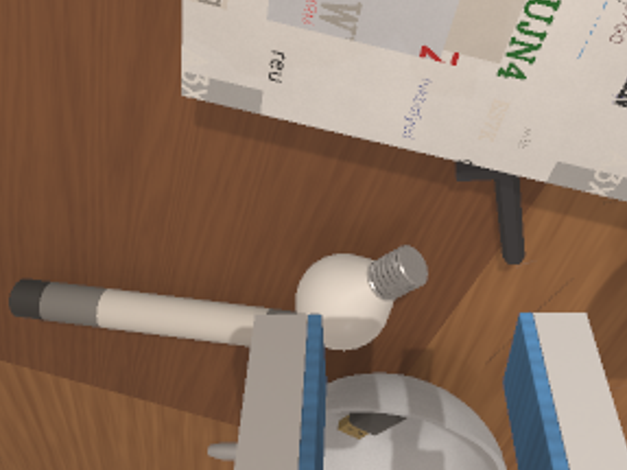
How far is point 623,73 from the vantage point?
0.154 m

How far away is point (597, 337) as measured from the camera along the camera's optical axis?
0.830 ft

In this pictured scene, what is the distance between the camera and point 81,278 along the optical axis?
0.931 ft

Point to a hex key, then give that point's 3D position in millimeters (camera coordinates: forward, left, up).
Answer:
(503, 204), at (202, -56, 9)

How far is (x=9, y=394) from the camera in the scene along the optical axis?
37.8cm

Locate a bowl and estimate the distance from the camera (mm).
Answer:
(409, 451), 329 mm

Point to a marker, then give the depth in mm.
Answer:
[136, 311], 272 mm

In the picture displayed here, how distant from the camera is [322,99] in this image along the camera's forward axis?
177mm

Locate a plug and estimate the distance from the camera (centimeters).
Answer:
(368,423), 30.3 centimeters

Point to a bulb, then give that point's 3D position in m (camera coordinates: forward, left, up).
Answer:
[357,294], at (0.219, -0.014, -0.018)

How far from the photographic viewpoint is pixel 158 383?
0.339m
